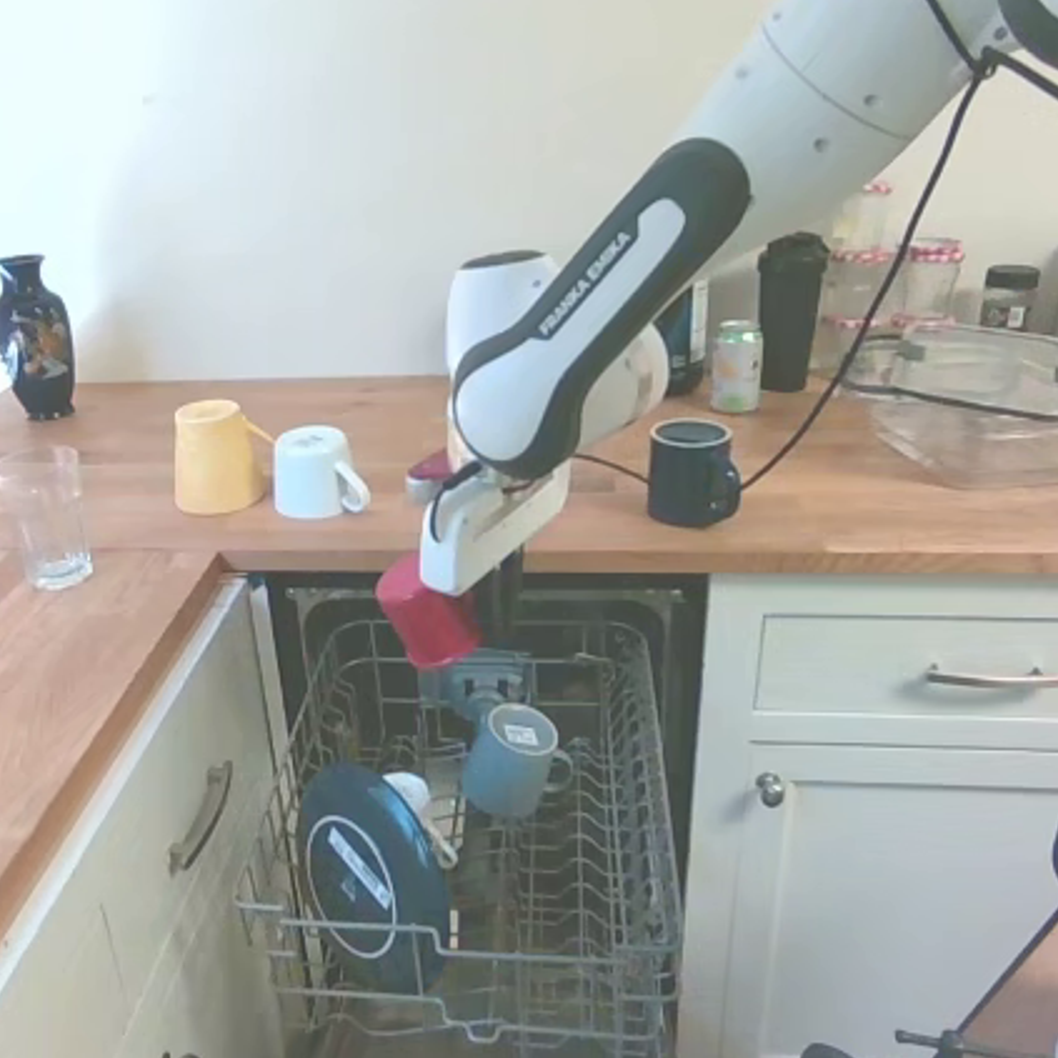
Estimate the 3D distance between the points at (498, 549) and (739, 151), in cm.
38.2
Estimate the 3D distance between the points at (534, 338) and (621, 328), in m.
0.06
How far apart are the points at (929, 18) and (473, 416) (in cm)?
33.2
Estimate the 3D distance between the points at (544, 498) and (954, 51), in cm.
47.2
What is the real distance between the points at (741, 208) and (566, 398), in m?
0.15
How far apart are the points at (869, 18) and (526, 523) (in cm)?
47.0
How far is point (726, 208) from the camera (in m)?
0.56
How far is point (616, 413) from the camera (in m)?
0.70
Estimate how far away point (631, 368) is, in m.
0.70
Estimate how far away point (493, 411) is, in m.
0.66
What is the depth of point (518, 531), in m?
0.86
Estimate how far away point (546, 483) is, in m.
0.90
